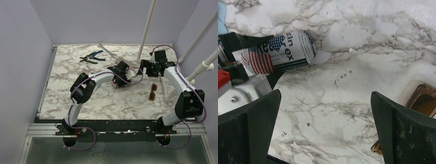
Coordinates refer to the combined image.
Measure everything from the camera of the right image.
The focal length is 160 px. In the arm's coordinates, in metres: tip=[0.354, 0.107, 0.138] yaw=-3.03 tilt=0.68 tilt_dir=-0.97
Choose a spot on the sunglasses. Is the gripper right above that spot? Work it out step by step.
Sunglasses: pixel (425, 102)
Spot straight below the gripper: (354, 66)
Error right in the picture ~ 0.107 m
Error up in the picture ~ -0.040 m
Picture right, in the arm's axes = (cos(yaw), sin(yaw)) = (cos(-3.03), sin(-3.03)) = (-0.994, -0.111)
Picture up, in the arm's axes = (-sin(yaw), cos(yaw)) = (0.111, -0.994)
Move = error right * picture right + error up * picture up = 0.107 * (-0.994, -0.111) + (-0.040) * (0.111, -0.994) = (-0.111, 0.028) m
Target = tip + move = (0.354, 0.107) + (-0.111, 0.028) = (0.243, 0.135) m
Length of the move = sqrt((-0.111)**2 + 0.028**2) = 0.114 m
Lined up (within 0.02 m)? 0.114 >= 0.02, so no
